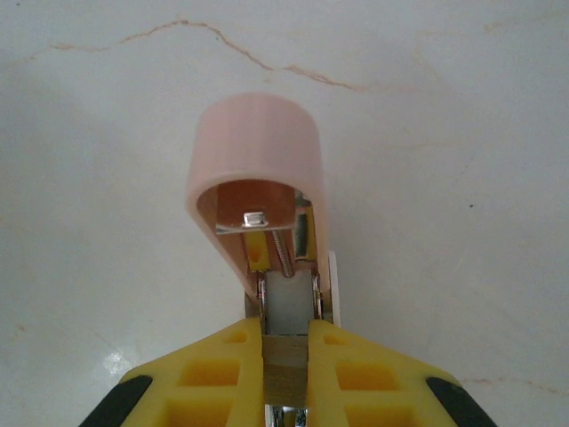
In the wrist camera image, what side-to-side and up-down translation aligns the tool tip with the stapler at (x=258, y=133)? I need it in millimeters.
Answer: 5 millimeters left and 60 millimeters up
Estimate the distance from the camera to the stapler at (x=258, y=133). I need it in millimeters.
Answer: About 51 millimeters
